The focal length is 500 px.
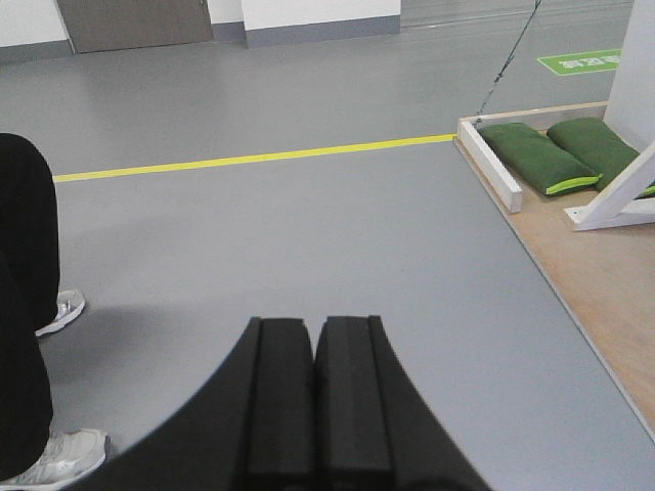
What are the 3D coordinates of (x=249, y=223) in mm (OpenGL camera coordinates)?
(-216, -3, -1663)

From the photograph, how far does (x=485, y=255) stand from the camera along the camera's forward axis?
1435 millimetres

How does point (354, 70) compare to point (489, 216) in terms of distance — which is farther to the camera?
point (354, 70)

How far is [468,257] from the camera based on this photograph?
4.715 ft

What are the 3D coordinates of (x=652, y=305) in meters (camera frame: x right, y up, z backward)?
(0.805, -0.198, -1.215)

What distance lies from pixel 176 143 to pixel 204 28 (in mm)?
1449

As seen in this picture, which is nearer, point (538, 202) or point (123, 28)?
point (538, 202)

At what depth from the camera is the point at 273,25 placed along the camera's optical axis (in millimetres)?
3092

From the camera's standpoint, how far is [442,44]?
2.908 m

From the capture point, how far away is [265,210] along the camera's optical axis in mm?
1717

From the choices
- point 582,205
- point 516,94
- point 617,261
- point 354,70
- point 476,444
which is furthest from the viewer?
point 354,70

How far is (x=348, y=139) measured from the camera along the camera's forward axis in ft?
6.830

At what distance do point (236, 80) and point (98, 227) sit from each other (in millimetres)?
1329

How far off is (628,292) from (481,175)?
0.637 metres

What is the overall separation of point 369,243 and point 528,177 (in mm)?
574

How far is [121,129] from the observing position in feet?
7.733

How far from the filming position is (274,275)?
1.443 m

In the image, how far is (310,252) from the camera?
151.6 cm

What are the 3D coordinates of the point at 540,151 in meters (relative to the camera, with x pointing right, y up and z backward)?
(0.737, 0.230, -1.659)

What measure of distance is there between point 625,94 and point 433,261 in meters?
0.980

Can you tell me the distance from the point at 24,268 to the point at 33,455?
1.329ft

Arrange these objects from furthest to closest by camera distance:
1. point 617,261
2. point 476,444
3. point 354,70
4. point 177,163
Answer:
point 354,70, point 177,163, point 617,261, point 476,444

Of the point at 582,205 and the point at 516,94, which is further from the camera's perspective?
the point at 516,94
